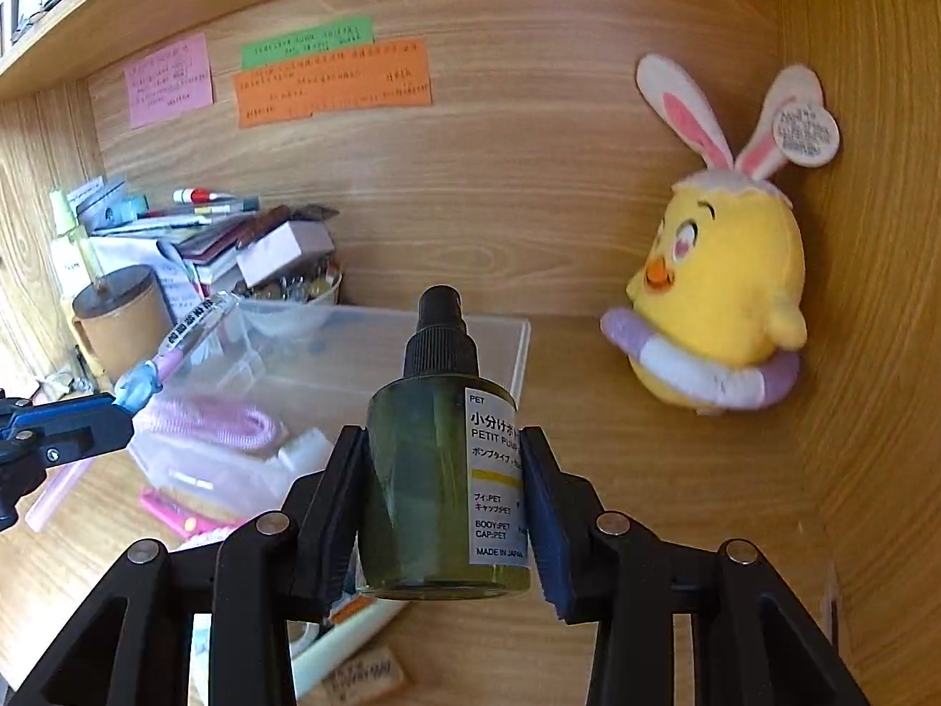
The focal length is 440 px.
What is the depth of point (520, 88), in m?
0.33
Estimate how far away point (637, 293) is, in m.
0.31
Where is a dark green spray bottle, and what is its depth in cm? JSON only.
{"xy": [444, 513], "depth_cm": 8.4}
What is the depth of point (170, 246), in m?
0.34
